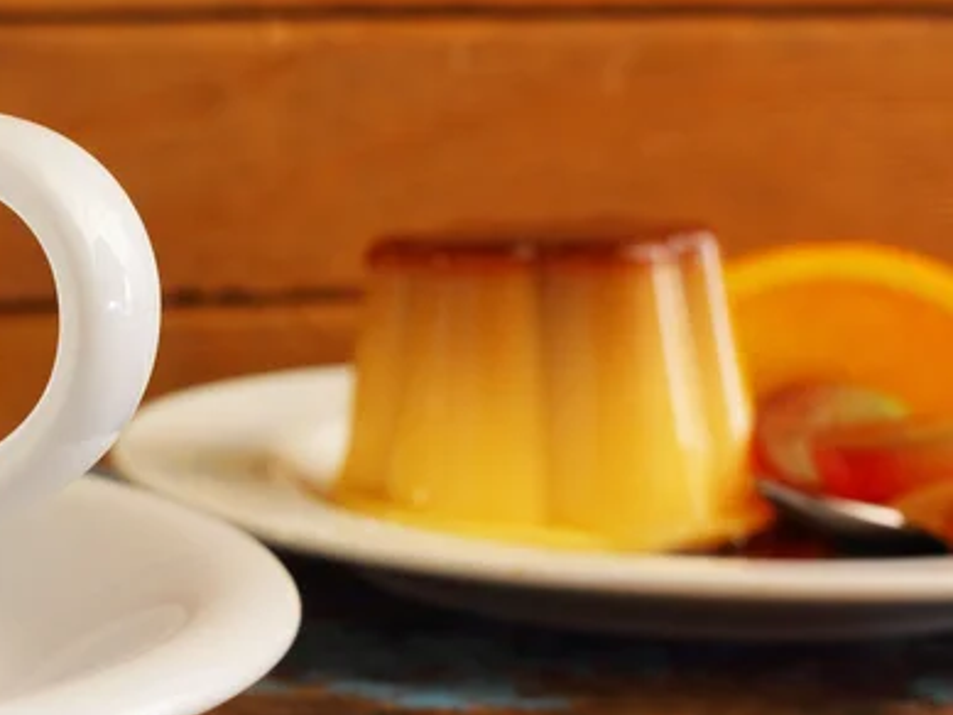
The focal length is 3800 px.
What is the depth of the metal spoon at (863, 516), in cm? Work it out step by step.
Edge pixels: (769, 502), (945, 543)
True size parallel to the image plane: about 2.7 cm
Size in the image = sqrt((945 - 769)^2 + (543 - 502)^2) = 181 px
Depth = focal length * true size / size in the image = 3800 * 2.7 / 181 = 56.7 cm
